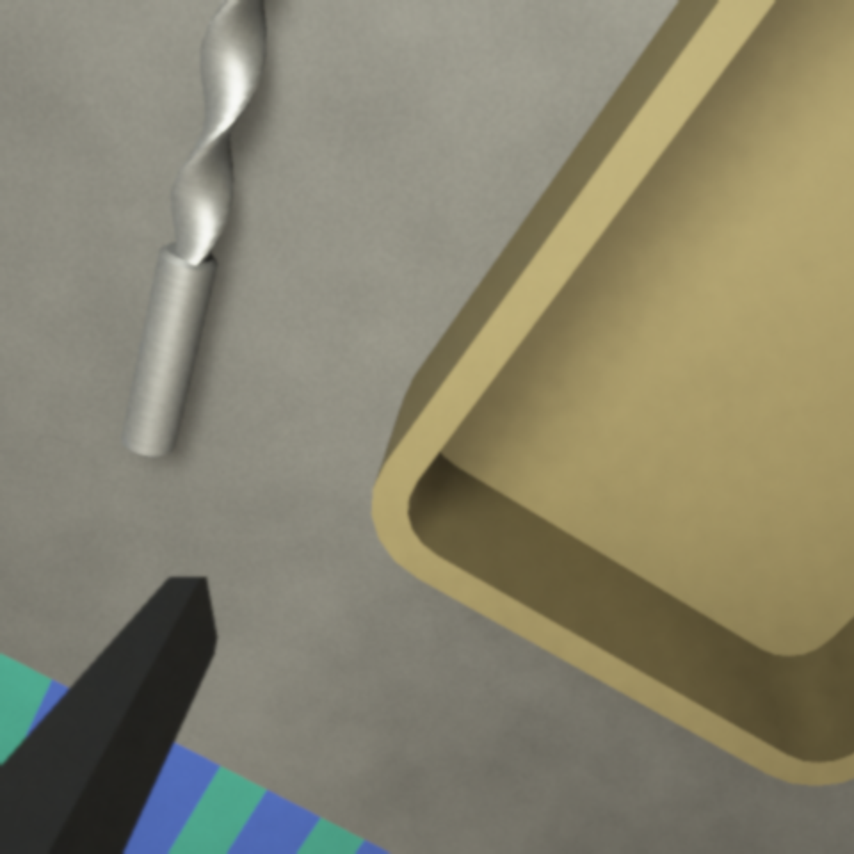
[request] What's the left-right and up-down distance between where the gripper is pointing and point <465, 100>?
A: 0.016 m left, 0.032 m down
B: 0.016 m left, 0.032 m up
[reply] B
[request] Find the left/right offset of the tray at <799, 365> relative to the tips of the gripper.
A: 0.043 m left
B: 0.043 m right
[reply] B
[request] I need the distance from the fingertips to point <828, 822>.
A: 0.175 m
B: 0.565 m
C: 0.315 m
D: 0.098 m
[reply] A
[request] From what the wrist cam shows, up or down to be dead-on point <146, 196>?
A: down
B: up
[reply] B
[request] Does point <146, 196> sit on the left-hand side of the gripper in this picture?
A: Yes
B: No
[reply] A
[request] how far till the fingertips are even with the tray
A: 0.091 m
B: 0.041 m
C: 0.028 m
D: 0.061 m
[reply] A
